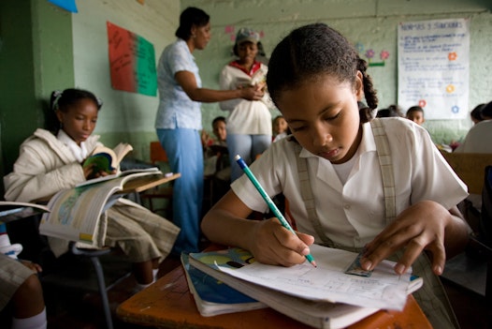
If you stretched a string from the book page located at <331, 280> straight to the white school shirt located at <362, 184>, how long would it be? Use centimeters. About 27.0 cm.
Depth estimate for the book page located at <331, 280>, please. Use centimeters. About 56.0 cm from the camera.
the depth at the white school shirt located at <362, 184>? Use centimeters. 78.3 cm.
